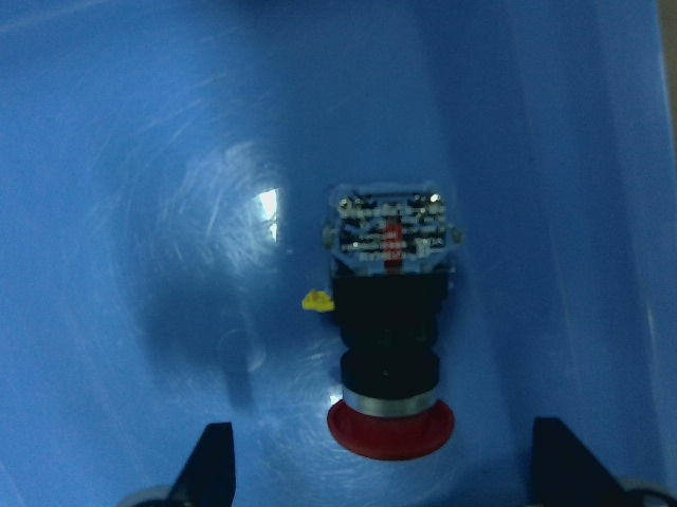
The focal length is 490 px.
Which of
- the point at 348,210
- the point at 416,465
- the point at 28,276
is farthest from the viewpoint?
the point at 416,465

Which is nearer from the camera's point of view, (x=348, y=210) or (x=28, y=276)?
(x=348, y=210)

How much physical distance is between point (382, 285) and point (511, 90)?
0.238 feet

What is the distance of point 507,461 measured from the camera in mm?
178

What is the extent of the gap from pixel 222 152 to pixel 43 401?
105mm

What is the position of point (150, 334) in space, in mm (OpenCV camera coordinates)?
(-64, 27, 162)

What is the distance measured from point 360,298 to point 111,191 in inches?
3.29

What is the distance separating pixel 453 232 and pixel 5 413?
160 mm

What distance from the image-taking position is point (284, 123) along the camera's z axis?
0.148 metres

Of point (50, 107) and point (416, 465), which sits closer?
point (50, 107)

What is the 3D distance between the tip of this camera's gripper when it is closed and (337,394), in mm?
19

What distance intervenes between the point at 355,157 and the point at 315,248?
0.103 ft

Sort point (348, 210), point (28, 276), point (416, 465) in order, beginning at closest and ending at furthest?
point (348, 210) < point (28, 276) < point (416, 465)

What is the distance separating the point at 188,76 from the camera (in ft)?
0.470

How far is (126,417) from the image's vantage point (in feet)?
0.553

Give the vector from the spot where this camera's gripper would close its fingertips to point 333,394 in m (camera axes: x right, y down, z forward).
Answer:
(-0.015, -0.009, 0.011)

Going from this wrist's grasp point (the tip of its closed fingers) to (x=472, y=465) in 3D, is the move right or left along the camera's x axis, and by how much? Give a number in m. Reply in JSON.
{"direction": "right", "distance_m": 0.024}

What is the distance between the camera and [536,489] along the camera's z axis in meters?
0.106

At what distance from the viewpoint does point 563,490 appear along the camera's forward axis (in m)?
0.113

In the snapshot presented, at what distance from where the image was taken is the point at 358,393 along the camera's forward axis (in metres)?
0.140

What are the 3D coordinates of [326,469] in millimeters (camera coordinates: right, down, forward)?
(-6, 79, 178)

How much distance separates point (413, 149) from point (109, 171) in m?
0.093

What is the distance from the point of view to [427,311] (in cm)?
13.6

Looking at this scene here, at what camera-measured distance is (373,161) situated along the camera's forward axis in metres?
0.152

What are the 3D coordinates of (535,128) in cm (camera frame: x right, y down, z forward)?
(5.9, -3.8, 15.1)

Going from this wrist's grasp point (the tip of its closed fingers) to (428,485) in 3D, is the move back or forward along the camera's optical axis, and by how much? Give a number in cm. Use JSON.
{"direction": "forward", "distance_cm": 2.1}

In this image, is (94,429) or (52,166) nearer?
(52,166)
